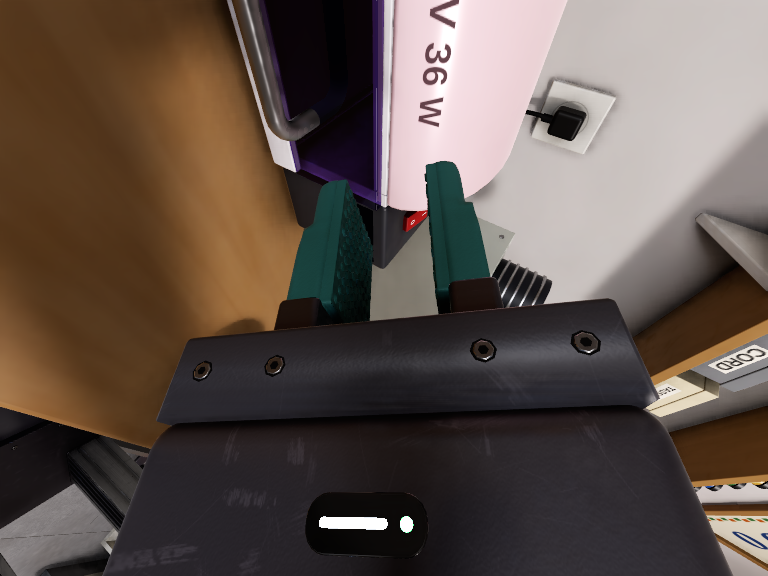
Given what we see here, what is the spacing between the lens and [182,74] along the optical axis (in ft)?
0.55

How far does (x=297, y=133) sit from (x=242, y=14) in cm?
5.4

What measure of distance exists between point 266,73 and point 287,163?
0.287 feet

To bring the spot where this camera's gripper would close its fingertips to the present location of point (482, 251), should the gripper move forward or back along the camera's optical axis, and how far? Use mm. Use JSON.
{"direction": "back", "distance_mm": 44}

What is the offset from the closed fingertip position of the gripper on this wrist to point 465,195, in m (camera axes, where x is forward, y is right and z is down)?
(0.089, 0.049, -0.031)

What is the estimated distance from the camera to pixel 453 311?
75mm

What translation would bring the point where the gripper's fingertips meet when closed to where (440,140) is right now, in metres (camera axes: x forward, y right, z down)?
(0.045, 0.025, -0.048)

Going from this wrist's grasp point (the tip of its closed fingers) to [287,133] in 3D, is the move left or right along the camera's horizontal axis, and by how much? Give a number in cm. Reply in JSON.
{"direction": "left", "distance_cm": 5.4}

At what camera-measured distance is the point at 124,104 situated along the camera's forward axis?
153 millimetres

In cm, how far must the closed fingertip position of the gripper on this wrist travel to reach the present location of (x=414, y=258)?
34.5

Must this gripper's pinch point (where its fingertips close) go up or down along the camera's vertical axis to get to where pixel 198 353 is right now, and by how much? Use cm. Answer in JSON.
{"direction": "down", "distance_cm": 4.5}

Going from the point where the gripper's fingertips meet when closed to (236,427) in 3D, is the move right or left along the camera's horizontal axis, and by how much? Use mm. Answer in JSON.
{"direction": "left", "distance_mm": 33}

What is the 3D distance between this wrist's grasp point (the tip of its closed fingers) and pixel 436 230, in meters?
0.04

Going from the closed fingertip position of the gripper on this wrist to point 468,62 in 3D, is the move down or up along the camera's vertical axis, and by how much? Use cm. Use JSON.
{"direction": "up", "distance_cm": 7.0}

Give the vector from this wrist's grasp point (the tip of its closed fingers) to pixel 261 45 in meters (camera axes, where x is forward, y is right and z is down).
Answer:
(0.006, -0.055, -0.069)

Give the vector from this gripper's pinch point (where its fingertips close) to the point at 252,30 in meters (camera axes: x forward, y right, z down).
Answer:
(0.001, -0.056, -0.072)

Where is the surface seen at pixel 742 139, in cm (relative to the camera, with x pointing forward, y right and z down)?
(39.7, 43.4, -18.0)

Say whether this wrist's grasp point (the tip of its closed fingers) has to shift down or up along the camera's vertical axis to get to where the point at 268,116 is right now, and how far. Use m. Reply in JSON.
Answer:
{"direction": "up", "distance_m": 0.052}

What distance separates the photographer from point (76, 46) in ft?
0.43
